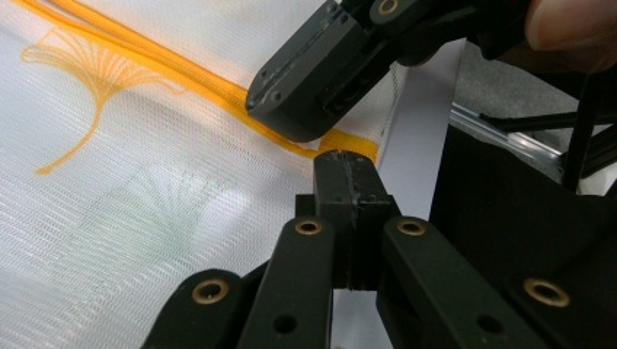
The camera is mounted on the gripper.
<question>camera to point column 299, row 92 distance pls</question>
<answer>It's 8.5 cm away.</answer>
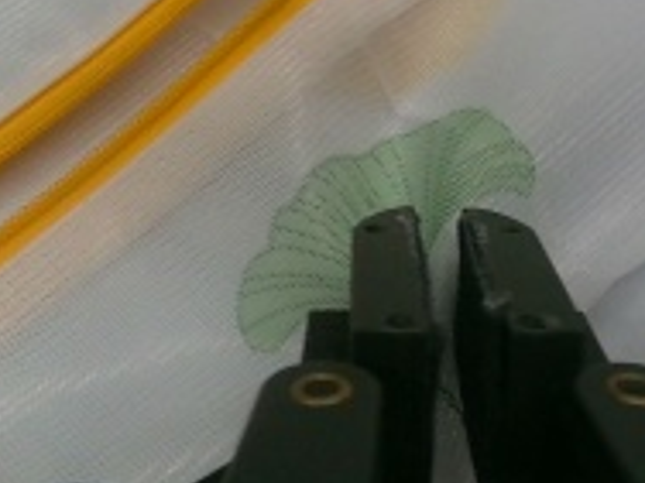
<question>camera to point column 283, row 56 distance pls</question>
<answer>It's 11.8 cm away.</answer>
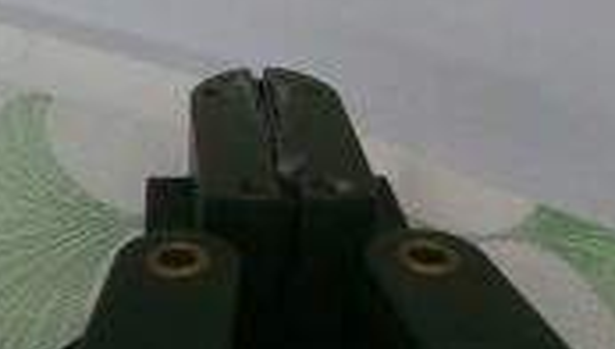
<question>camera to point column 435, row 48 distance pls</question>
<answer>It's 15.5 cm away.</answer>
